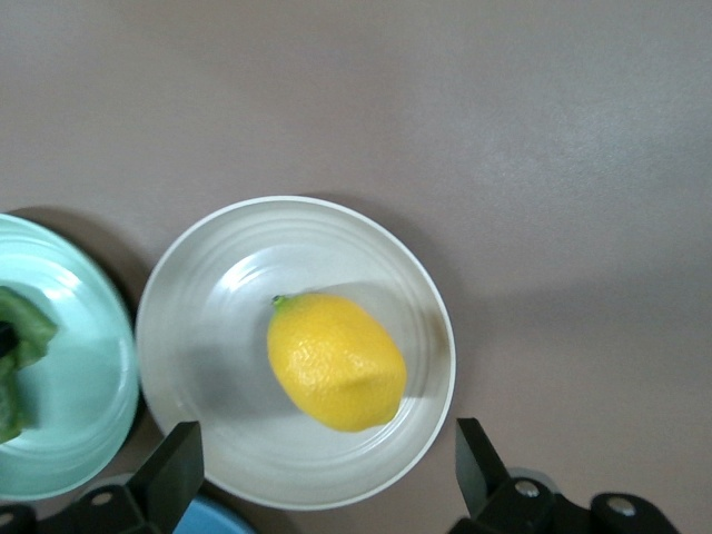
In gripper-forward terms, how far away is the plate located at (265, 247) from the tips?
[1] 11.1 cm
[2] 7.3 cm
[1]
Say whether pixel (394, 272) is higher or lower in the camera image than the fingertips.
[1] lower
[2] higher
[2]
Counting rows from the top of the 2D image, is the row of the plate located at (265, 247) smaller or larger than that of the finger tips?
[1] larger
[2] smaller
[2]
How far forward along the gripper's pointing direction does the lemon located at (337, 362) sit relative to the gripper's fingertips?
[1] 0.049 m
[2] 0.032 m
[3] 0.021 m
[1]
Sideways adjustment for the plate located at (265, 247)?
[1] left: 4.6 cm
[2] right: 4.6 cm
[1]
